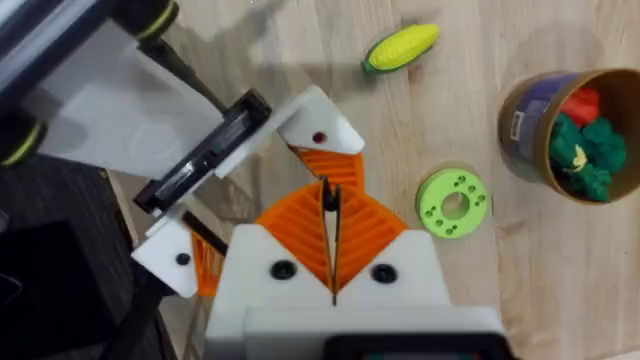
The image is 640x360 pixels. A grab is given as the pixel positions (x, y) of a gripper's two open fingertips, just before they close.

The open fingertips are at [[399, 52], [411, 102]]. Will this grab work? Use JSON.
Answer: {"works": false, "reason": "finger_hits_object"}

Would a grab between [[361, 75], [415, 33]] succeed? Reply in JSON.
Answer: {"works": false, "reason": "finger_hits_object"}

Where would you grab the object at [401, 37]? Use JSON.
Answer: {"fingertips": [[385, 25], [407, 73]]}

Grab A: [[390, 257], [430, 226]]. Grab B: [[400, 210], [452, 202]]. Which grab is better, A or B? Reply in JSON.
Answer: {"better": "B", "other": "finger_hits_object"}

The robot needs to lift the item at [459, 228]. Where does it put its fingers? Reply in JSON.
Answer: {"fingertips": [[420, 233], [447, 200]]}

